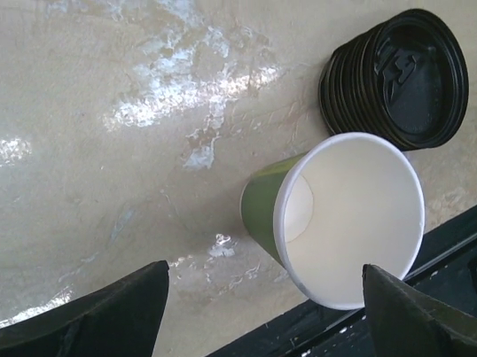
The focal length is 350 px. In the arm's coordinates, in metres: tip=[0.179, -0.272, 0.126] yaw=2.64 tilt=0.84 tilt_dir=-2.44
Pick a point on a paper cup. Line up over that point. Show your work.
Paper cup: at (337, 207)
Going straight down, the gripper lands at: (210, 236)
Error right in the picture ≈ 0.086 m
Error up in the picture ≈ 0.023 m
Picture right, in the arm's axes = (cos(yaw), sin(yaw)) = (cos(2.64), sin(2.64)) = (-0.877, 0.481)
Picture up, in the arm's axes = (-sin(yaw), cos(yaw)) = (-0.481, -0.877)
Move = error right × picture right + error up × picture up = 0.086 × (-0.877, 0.481) + 0.023 × (-0.481, -0.877) = (-0.086, 0.021) m
Target = tip + move = (0.179, -0.272) + (-0.086, 0.021) = (0.093, -0.251) m
Distance to move = √((-0.086)² + 0.021²) = 0.089 m
Lined up before moving (within 0.02 m)? 0.089 ≥ 0.02, so no
